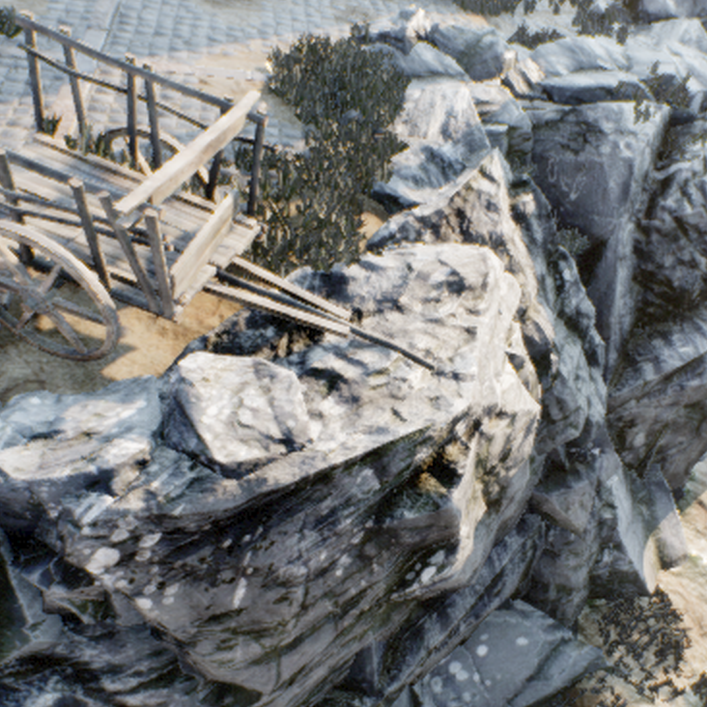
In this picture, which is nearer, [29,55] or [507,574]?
[29,55]

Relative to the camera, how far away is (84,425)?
4.74 m

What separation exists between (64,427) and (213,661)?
2.28 metres

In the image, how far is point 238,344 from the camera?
5372 millimetres

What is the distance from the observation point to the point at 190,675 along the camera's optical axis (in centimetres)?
563

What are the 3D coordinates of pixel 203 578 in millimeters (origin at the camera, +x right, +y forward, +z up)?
(-1093, 4666, -1703)

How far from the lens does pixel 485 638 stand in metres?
9.49

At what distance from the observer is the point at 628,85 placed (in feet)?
33.9

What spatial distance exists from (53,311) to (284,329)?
5.57 feet

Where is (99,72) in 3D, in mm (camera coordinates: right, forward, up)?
(-3201, 9175, 3578)

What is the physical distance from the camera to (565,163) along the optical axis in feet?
31.2

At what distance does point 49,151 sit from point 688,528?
45.6 ft

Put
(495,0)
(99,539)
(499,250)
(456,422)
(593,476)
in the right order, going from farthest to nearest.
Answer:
(495,0) > (593,476) > (499,250) > (456,422) > (99,539)

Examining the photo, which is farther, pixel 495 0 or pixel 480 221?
pixel 495 0

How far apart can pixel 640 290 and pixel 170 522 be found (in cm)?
936

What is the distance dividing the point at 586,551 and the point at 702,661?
4.44m

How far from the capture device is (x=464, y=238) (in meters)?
6.93

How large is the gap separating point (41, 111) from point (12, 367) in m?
2.19

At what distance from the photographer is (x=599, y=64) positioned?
35.7 ft

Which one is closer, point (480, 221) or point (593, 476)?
point (480, 221)

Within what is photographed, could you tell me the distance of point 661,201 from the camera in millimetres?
10007

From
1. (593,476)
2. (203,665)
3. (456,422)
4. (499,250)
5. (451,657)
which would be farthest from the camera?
(451,657)

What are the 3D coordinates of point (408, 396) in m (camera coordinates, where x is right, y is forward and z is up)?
(0.47, 5.01, -0.37)
